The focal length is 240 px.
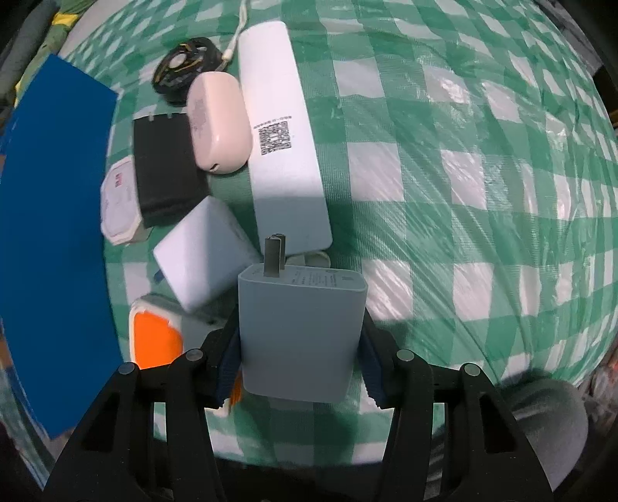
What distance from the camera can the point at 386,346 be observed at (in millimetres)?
83

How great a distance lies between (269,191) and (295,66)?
0.090 metres

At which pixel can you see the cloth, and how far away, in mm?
(464,174), 113 mm

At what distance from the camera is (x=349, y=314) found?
0.295ft

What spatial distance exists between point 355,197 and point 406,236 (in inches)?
1.38

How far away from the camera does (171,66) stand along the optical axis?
121mm

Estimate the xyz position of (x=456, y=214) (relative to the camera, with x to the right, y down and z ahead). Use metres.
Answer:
(0.091, -0.021, 0.115)

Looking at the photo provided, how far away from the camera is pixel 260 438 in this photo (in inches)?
5.44

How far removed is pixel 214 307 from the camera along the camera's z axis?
0.141m

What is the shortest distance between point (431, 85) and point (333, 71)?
0.067 m

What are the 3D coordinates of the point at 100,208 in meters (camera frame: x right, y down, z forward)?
(-0.176, -0.037, 0.155)

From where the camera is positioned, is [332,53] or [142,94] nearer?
[332,53]

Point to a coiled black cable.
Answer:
(182, 72)

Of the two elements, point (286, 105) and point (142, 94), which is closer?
point (286, 105)

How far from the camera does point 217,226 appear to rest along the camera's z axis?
12.0 centimetres

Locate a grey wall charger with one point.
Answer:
(299,332)

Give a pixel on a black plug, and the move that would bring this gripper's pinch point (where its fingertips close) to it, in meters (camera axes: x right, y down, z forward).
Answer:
(164,170), offset (-0.075, -0.081, -0.017)

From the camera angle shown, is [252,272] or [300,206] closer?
[252,272]

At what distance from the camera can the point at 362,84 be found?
0.122 m

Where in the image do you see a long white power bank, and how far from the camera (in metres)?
(282, 147), 0.124 metres

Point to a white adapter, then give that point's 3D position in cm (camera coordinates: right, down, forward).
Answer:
(205, 251), at (-4.9, 0.1, 12.0)

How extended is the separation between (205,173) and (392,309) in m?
0.137

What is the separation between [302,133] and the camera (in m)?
0.123
